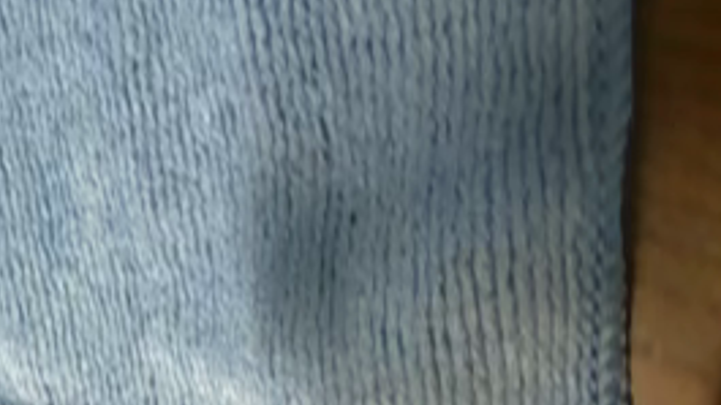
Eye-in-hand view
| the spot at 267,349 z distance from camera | 12.3cm. |
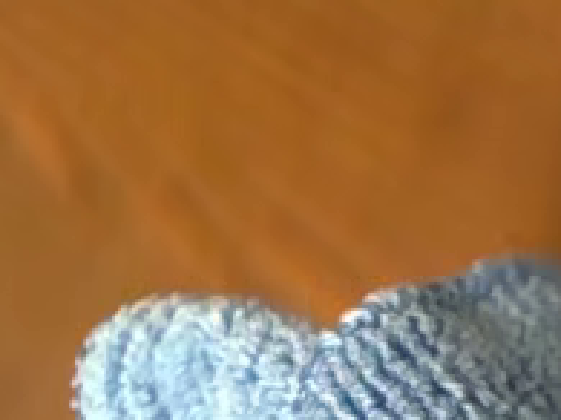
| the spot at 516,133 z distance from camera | 23.4cm. |
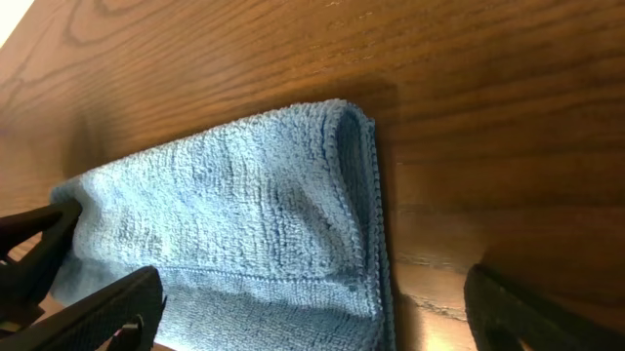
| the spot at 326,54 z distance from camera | 13.3cm. |
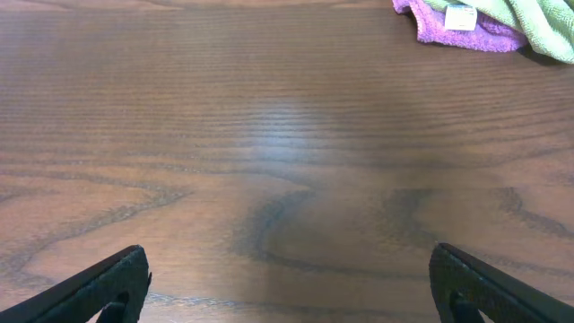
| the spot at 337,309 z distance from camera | 16.2cm. |
